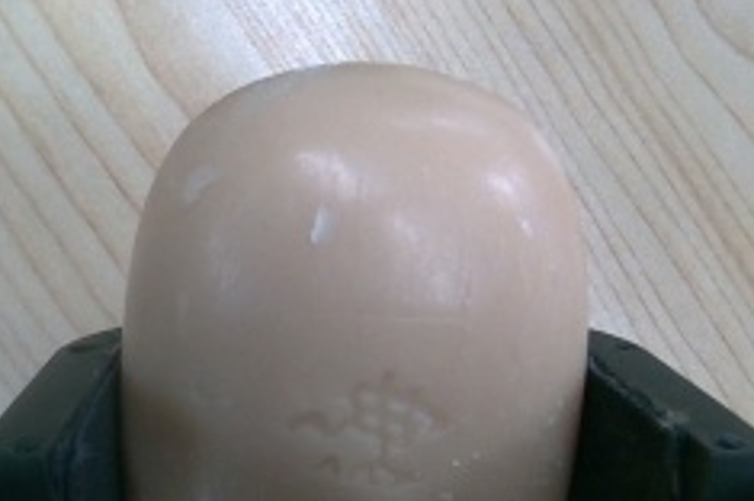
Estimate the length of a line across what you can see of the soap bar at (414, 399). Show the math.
True span: about 5.5 cm
Edges: (123, 399), (579, 399)
Apparent span = 579 - 123 = 456 px
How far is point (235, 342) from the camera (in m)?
0.074
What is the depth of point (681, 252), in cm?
15.1
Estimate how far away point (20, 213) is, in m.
0.140
